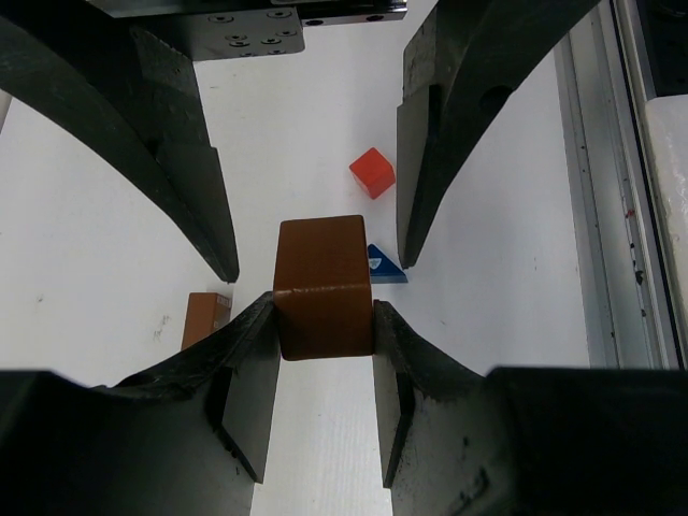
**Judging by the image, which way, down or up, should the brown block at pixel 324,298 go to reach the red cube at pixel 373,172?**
up

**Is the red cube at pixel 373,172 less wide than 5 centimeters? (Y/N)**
Y

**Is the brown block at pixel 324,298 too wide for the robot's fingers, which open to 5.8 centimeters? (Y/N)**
N

